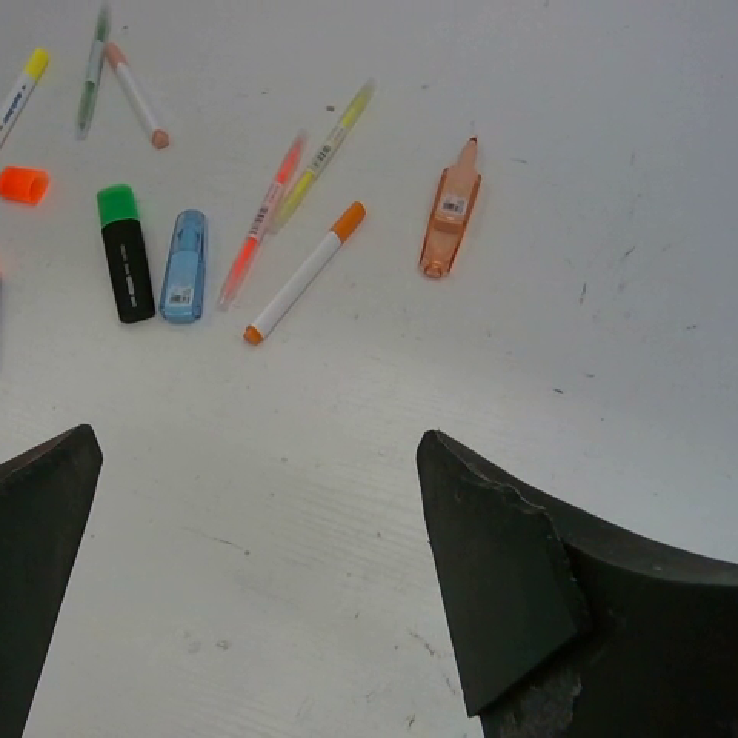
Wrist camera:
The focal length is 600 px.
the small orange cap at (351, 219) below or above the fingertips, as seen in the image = above
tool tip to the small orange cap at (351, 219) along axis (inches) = 10.1
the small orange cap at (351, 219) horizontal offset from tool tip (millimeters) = 51 to the right
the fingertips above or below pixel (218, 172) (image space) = below
